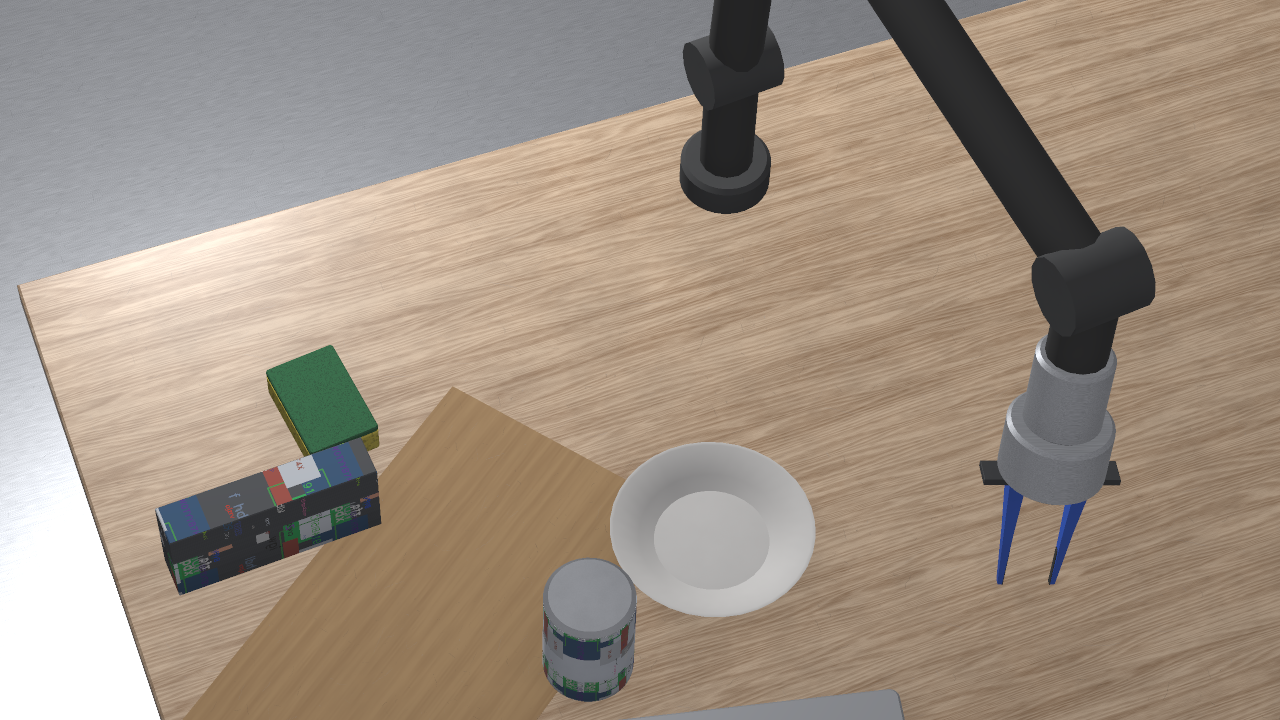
- Need depth of the can @ (x=589, y=629) from the camera.
- 2.35 m
- Need depth of the sponge @ (x=321, y=402) from the camera.
- 2.56 m
- Guess how far the plate @ (x=712, y=529) is from the lens.
- 2.53 m
- How far are the box @ (x=269, y=516) and the sponge @ (x=321, y=402) from each other?
- 0.15 m
- I'm wondering how far the plate @ (x=712, y=529) is from the can @ (x=589, y=629).
- 0.22 m
